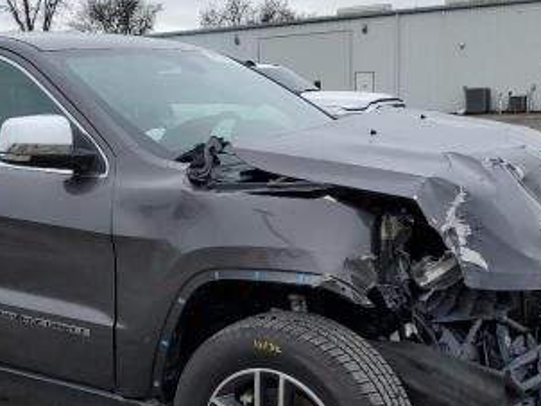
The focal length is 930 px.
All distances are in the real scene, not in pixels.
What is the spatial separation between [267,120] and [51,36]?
3.34 feet

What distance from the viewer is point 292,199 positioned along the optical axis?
120 inches

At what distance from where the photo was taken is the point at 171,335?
128 inches

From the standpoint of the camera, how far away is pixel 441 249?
10.2 feet

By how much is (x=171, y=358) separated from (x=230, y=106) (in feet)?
4.08

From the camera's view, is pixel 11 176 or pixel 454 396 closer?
pixel 454 396

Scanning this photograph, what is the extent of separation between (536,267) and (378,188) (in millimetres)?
562

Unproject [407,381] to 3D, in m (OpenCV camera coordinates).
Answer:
(0.43, 0.56, 2.96)

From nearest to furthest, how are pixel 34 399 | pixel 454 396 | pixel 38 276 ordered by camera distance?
pixel 454 396 < pixel 38 276 < pixel 34 399

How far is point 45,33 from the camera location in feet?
13.5

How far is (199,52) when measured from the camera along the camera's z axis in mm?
4633

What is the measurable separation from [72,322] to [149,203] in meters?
0.58

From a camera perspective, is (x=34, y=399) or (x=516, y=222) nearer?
(x=516, y=222)

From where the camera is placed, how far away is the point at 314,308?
10.8 feet

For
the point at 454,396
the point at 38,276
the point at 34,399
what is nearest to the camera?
the point at 454,396

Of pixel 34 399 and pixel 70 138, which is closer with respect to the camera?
pixel 70 138

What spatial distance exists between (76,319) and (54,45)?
1184 mm

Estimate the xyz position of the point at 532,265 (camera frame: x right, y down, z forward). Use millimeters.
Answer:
(811, 197, 2981)

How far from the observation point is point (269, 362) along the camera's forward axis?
9.78ft

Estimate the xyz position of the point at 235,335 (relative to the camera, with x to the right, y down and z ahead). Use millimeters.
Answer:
(-116, 440, 3075)

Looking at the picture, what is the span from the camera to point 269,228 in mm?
3025

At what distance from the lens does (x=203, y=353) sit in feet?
10.3

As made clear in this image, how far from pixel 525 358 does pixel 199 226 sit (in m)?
1.21
